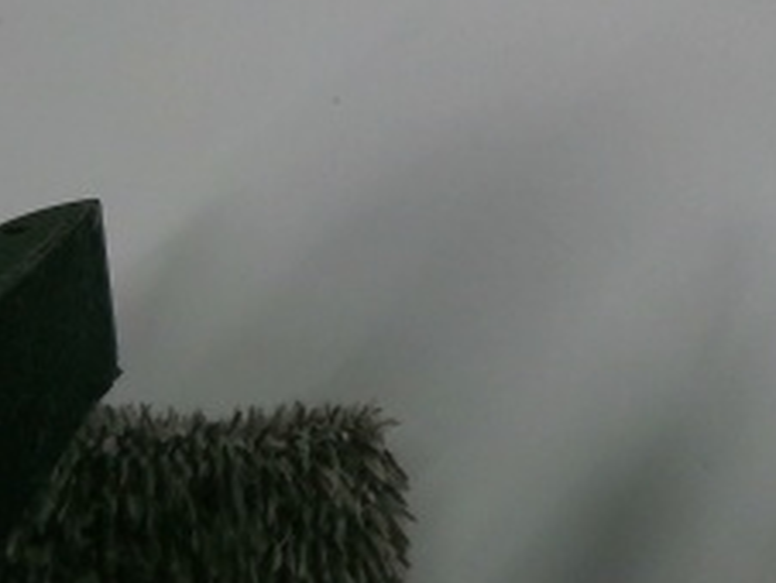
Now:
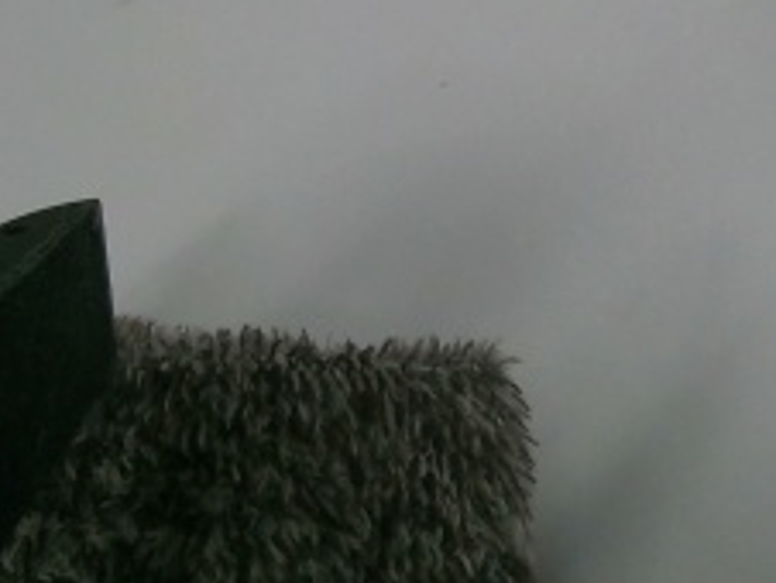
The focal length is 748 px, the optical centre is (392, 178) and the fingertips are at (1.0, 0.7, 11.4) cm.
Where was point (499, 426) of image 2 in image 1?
[369, 503]
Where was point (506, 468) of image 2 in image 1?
[373, 553]
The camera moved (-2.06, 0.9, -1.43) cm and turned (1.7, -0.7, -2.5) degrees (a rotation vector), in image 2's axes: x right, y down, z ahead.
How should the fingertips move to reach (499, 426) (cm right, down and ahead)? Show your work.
Same point in image 1: (369, 503)
Lens distortion: small
With the camera's turn undone = (369, 503) rotated by (-1.7, 0.7, 2.5) degrees = (363, 528)
Shift in x = 363 - 499 = -136 px
Pixels from centre = 363 - 392 = -29 px
Depth = (focal length · move right - pixels from centre · move ahead) / shift = (748 · (-2.06) - (-29) · (-1.43)) / (-136) = (-1540.88 - 41.47) / (-136) = -1582.35 / (-136) = 11.6 cm
Right of the camera = (x - centre x) · depth / focal length = (499 - 392) · 11.6 / 748 = 1.7 cm
Down from the camera = (y - centre y) · depth / focal length = (426 - 178) · 11.6 / 748 = 3.8 cm
From the fingertips = (right, down, depth) - fingertips = (1.7, 3.8, 11.6) - (1.0, 0.7, 11.4) = (0.7, 3.1, 0.2) cm
Between the fingers? no
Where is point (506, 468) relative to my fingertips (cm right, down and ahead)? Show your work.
Same point in image 1: (373, 553)
Lens distortion: small
With the camera's turn undone = (373, 553) rotated by (-1.7, 0.7, 2.5) degrees = (365, 580)
Shift in x = 365 - 506 = -141 px
Pixels from centre = 365 - 392 = -27 px
Depth = (focal length · move right - pixels from centre · move ahead) / shift = (748 · (-2.06) - (-27) · (-1.43)) / (-141) = (-1540.88 - 38.61) / (-141) = -1579.49 / (-141) = 11.2 cm
Right of the camera = (x - centre x) · depth / focal length = (506 - 392) · 11.2 / 748 = 1.7 cm
Down from the camera = (y - centre y) · depth / focal length = (468 - 178) · 11.2 / 748 = 4.3 cm
From the fingertips = (right, down, depth) - fingertips = (1.7, 4.3, 11.2) - (1.0, 0.7, 11.4) = (0.7, 3.6, -0.2) cm
Between the fingers? no
